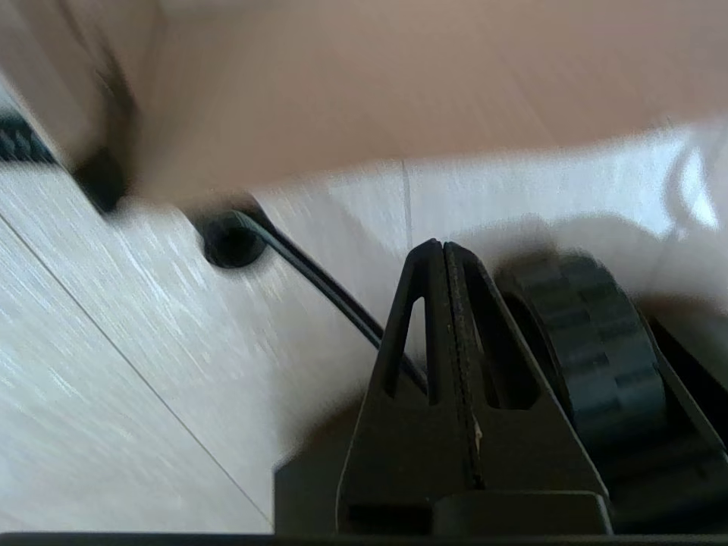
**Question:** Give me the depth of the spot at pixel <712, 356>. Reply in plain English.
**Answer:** Depth: 33.9 cm.

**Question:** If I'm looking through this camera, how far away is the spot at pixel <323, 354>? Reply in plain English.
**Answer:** Approximately 38.6 cm.

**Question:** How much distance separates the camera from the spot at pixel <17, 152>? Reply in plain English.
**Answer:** Close to 23.3 cm.

